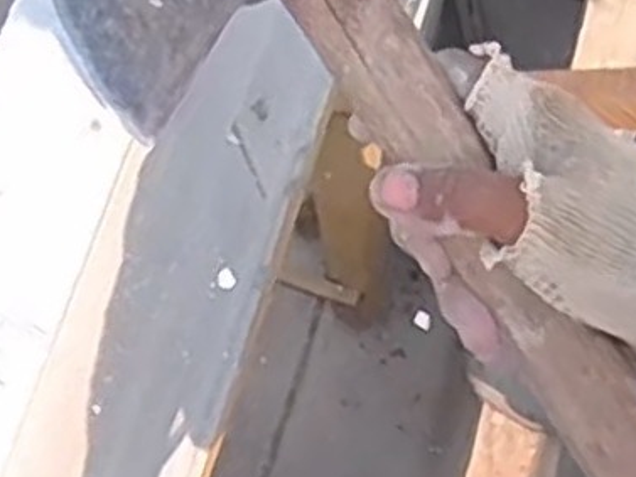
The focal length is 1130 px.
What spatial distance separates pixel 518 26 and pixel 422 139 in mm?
1769

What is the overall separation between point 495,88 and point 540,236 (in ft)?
0.22

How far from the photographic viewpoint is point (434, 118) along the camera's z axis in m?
0.41

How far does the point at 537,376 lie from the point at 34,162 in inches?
9.15

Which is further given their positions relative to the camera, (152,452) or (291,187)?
(291,187)

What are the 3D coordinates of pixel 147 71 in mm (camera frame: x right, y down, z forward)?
(-67, -66, 443)

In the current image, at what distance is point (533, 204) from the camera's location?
368mm

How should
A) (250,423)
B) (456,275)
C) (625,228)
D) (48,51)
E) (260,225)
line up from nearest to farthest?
(625,228), (456,275), (48,51), (260,225), (250,423)

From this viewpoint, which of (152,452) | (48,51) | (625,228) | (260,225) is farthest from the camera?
(260,225)

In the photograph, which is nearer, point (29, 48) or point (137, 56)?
point (137, 56)

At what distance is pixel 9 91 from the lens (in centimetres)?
49.6

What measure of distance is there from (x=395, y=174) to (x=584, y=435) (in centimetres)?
11.5

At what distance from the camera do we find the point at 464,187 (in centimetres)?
38.3

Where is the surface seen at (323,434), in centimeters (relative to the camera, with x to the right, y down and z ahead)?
(1.2, 46.3, 272.9)

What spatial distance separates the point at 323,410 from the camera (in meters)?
2.73

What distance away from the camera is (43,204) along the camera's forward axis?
48.6 centimetres

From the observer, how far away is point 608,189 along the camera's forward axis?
37.3 centimetres

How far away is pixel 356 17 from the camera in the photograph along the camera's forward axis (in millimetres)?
412

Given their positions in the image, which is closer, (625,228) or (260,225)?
(625,228)

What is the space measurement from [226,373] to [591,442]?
0.54 meters

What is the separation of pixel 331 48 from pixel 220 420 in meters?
0.54

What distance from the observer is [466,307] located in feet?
1.37

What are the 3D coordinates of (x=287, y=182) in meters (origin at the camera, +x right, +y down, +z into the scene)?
(-0.024, -0.045, 0.906)
